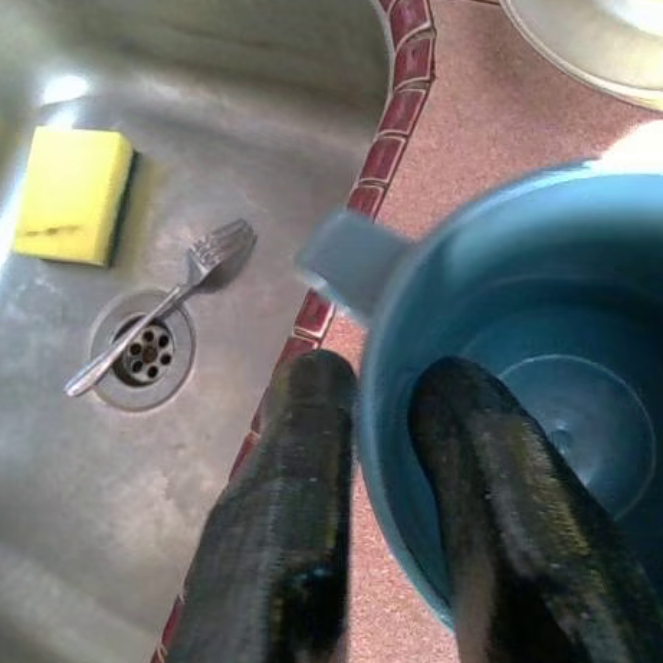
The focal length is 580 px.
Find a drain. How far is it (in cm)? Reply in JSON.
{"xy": [151, 371], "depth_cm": 39.9}
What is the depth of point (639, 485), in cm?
13.5
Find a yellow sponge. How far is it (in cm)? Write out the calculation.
Pixel: (76, 167)
Edges: (62, 259), (85, 130)
Size in the image = sqrt((85 - 62)^2 + (259 - 130)^2) = 131 px
Real size ≈ 9.5 cm
Depth = focal length * real size / size in the image = 580 * 9.5 / 131 = 42.1 cm
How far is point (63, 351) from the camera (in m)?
0.416
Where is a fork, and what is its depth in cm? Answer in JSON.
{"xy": [230, 239], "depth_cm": 39.6}
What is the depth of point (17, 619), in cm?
35.0
